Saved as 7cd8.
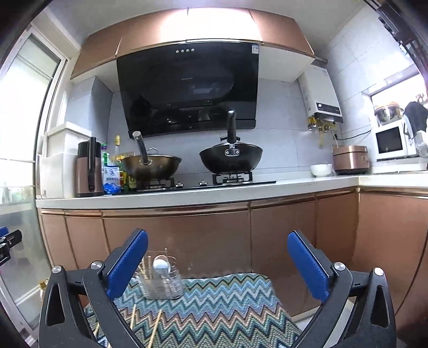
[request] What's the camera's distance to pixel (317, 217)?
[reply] 596 mm
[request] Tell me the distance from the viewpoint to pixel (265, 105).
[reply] 1160 mm
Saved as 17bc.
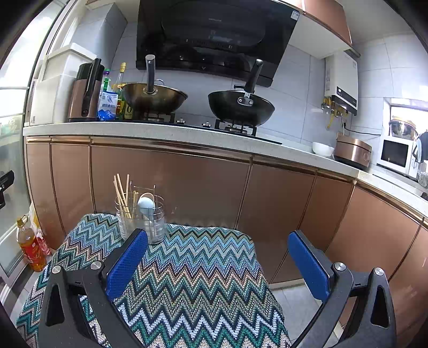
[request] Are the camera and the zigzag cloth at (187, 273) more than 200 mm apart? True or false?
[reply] true
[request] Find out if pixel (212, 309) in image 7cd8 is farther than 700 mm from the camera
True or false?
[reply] false
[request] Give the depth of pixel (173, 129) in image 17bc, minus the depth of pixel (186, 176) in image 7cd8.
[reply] -663 mm
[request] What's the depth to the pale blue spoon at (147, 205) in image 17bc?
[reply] 405 mm
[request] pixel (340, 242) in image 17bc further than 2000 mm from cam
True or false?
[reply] false
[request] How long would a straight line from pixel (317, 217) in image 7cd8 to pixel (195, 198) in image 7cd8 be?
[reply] 511 mm
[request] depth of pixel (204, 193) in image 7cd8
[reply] 548 mm
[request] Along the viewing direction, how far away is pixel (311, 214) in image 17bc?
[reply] 656 mm
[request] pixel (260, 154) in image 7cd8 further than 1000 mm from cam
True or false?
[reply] false
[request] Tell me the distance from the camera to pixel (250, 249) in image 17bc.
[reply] 496 mm
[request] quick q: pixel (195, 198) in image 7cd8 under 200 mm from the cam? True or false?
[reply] false
